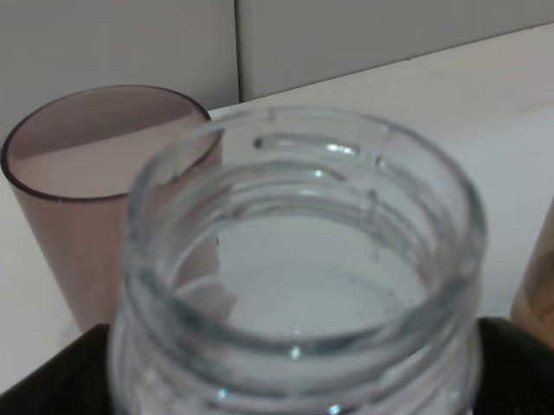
Out of the point at <38, 359> and the point at <449, 34>, which is closer in? Tell me briefly.
Answer: The point at <38, 359> is nearer the lens.
is the point at <375, 101> further away than 70 centimetres from cam
True or false?
Answer: false
For my depth test, please say which of the point at <376, 110> and the point at <446, 38> is the farther object. Tell me briefly.
Answer: The farther one is the point at <446, 38>.
Please estimate how far the point at <383, 47> lies from the point at <449, 34>. Give it in centimetres. Tell me briefly.
Answer: Approximately 6.8 centimetres.
What's the depth of the point at <383, 47> in this frame? Give it in centimetres. Tell me briefly.
Answer: Roughly 41.8 centimetres.
What distance separates the point at <38, 359> from the point at <446, 38>? Give it in centimetres. Tell me briefly.
Answer: Estimated: 39.0 centimetres.
Range to the point at <509, 98>? Give it in centimetres. Tell me briefly.
Answer: The depth is 36.7 centimetres.
